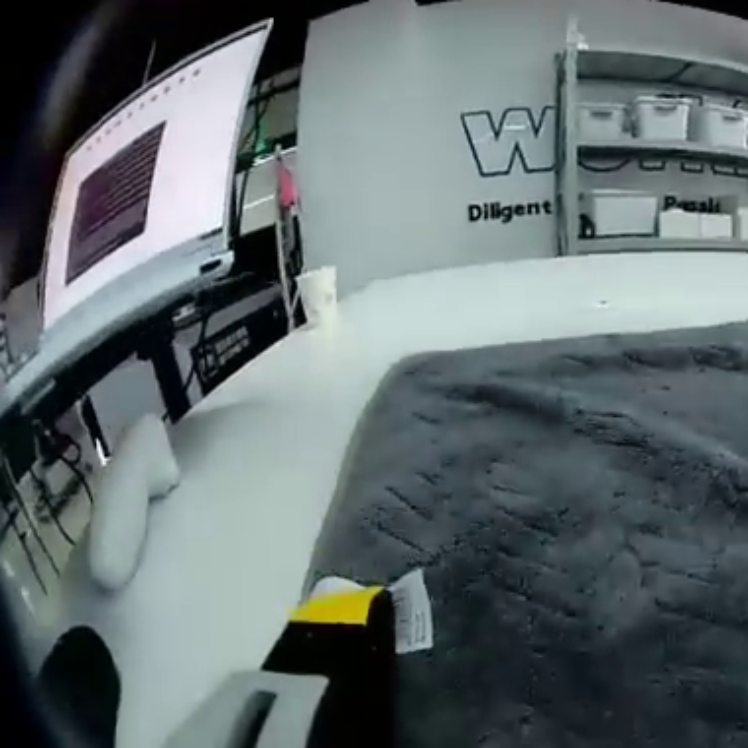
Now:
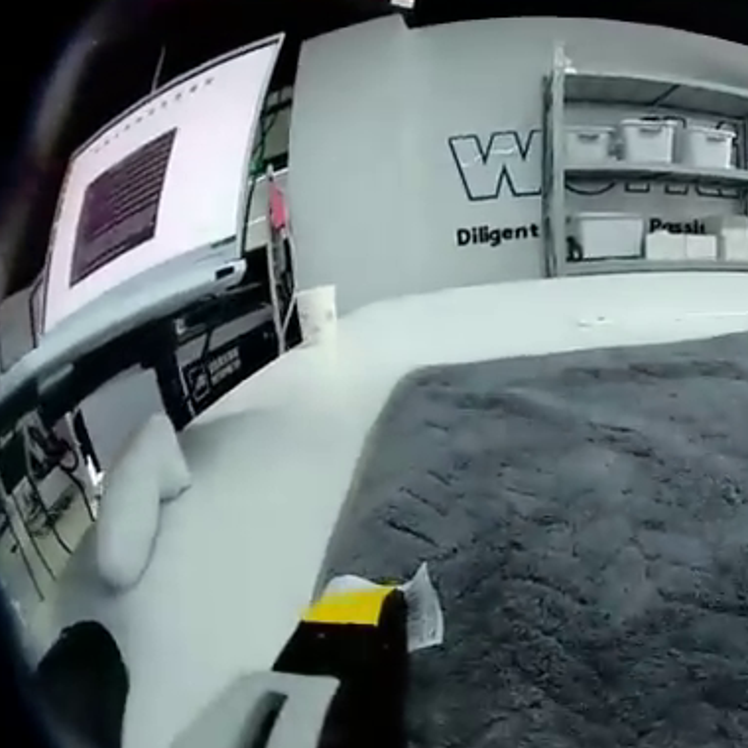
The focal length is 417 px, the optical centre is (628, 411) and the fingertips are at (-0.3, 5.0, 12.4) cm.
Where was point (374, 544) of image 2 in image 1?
[361, 546]
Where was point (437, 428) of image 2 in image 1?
[425, 421]
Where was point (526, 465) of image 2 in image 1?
[516, 462]
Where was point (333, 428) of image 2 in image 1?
[323, 419]
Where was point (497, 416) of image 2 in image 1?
[486, 409]
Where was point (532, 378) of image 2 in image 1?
[522, 367]
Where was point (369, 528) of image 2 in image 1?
[355, 529]
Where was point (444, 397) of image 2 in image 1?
[432, 387]
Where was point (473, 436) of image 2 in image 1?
[461, 430]
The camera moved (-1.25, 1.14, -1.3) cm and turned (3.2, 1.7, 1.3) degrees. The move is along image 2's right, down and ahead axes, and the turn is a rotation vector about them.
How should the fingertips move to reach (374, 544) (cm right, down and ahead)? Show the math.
Same point in image 1: (361, 546)
Lens distortion: too large to triangulate
Depth ≈ 13.1 cm
Right of the camera ≈ -9.6 cm
Down from the camera ≈ 5.0 cm
Offset = (right, down, depth) − fingertips = (-9.6, 5.0, 13.1) − (-0.3, 5.0, 12.4) = (-9.3, 0.0, 0.7) cm
Between the fingers? no
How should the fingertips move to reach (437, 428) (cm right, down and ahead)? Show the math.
Same point in image 1: (425, 421)
Lens distortion: too large to triangulate
Depth ≈ 21.9 cm
Right of the camera ≈ -10.8 cm
Down from the camera ≈ 0.9 cm
Offset = (right, down, depth) − fingertips = (-10.8, 0.9, 21.9) − (-0.3, 5.0, 12.4) = (-10.5, -4.1, 9.5) cm
Between the fingers? no
